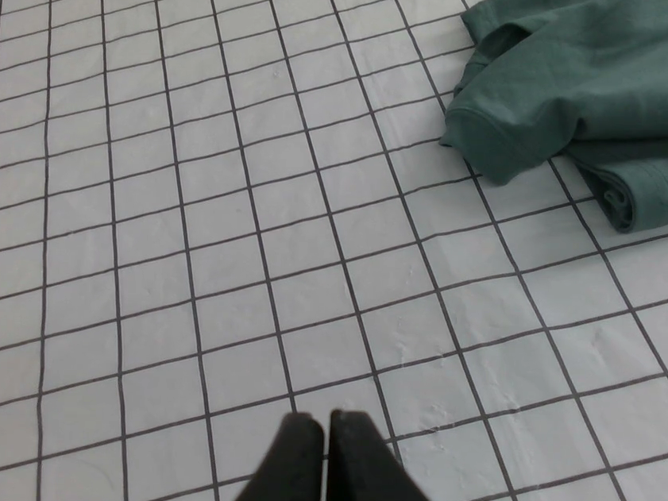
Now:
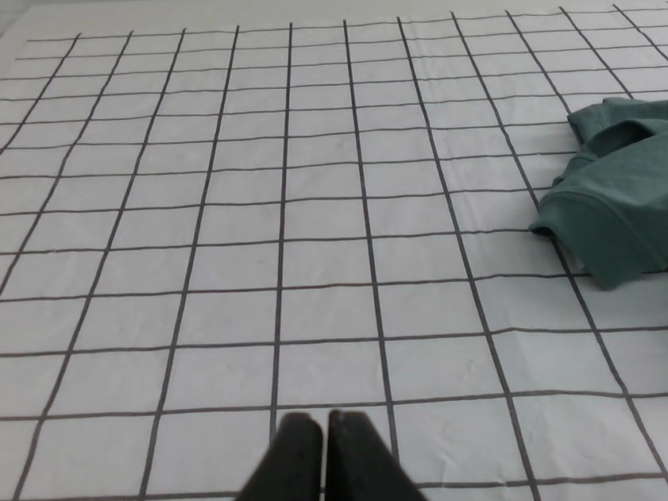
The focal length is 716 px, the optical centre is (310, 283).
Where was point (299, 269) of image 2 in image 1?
[269, 211]
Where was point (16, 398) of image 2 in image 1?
[94, 363]
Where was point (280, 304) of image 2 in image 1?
[262, 246]
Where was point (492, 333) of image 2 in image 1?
[421, 241]
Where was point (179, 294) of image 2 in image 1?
[183, 252]
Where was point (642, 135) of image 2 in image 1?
[521, 34]
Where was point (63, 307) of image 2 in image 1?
[100, 281]
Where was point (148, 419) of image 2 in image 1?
[194, 359]
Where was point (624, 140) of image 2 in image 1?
[507, 38]
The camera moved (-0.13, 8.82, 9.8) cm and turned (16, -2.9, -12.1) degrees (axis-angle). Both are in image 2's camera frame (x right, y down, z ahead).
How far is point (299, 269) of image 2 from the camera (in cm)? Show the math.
Same point in image 1: (269, 211)
Lens distortion: small
With the camera's turn undone = (269, 211) rotated by (-16, 2.9, 12.1) degrees = (300, 408)
Parallax in y = 408 − 269 = 139 px
Pixels from centre = 408 − 283 = 125 px
Depth = (focal length × move down − pixels from centre × move ahead) / parallax = (716 × 8.82 − 125 × 9.8) / 139 = (6315.12 − 1225) / 139 = 5090.12 / 139 = 36.6 cm
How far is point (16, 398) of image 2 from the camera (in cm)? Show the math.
Same point in image 1: (94, 363)
Lens distortion: small
With the camera's turn undone = (94, 363) rotated by (-16, 2.9, 12.1) degrees = (86, 526)
Parallax in y = 526 − 398 = 128 px
Pixels from centre = 526 − 283 = 243 px
Depth = (focal length × move down − pixels from centre × move ahead) / parallax = (716 × 8.82 − 243 × 9.8) / 128 = (6315.12 − 2381.4) / 128 = 3933.72 / 128 = 30.7 cm
